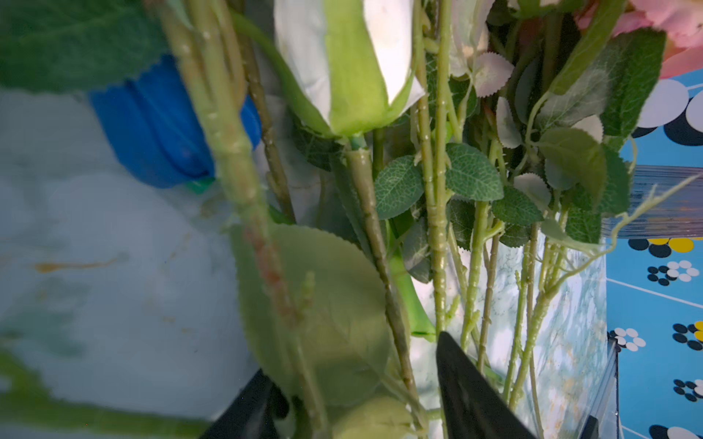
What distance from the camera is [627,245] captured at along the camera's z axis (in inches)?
19.98

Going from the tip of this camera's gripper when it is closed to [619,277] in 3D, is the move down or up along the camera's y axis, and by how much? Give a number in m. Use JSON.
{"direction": "down", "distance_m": 0.093}

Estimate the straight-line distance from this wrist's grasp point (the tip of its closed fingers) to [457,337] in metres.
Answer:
0.108

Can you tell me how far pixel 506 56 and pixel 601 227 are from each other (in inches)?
3.66

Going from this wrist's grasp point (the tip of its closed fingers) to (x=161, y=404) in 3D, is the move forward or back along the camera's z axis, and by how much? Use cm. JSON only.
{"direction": "back", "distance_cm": 2.0}

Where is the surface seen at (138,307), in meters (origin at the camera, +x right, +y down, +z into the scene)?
(-0.066, 0.028, 0.072)

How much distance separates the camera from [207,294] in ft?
0.268

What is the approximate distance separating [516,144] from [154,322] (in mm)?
177

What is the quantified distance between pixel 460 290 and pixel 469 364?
0.338 feet

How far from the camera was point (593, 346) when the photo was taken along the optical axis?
1.397 ft

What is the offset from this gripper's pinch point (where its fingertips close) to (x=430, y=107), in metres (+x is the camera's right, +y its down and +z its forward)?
(0.027, -0.088, 0.004)

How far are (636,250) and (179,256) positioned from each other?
747 mm

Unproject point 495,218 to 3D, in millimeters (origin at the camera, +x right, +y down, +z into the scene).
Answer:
(84, 7, 156)

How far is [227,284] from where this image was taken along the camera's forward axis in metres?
0.085

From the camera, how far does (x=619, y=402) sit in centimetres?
56.1

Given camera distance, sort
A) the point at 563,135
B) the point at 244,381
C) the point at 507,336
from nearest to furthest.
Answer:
1. the point at 244,381
2. the point at 563,135
3. the point at 507,336

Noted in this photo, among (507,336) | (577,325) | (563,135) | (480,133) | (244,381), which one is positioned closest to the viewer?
(244,381)

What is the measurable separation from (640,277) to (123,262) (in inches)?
30.57

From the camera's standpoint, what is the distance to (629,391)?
54.5 centimetres

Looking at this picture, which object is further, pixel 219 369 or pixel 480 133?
pixel 480 133

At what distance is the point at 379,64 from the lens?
6.1 cm

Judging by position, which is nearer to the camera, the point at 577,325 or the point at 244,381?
the point at 244,381

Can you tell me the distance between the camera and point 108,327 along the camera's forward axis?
68 mm

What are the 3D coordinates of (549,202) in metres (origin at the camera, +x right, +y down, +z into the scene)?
(0.098, -0.002, 0.129)

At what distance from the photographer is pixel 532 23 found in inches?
4.66

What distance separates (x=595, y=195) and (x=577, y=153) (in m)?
0.020
